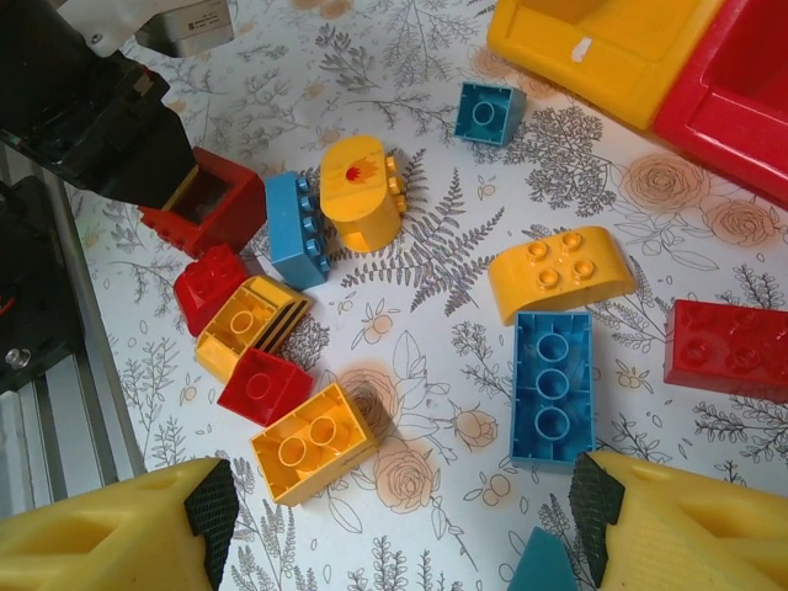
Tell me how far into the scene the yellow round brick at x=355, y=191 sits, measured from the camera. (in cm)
26.1 cm

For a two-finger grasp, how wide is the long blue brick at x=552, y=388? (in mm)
31 mm

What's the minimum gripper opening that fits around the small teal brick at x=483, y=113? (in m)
0.038 m

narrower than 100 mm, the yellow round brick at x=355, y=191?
Yes

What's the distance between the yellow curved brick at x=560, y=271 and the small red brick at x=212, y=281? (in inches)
7.5 in

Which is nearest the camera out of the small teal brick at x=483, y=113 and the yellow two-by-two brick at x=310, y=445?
The yellow two-by-two brick

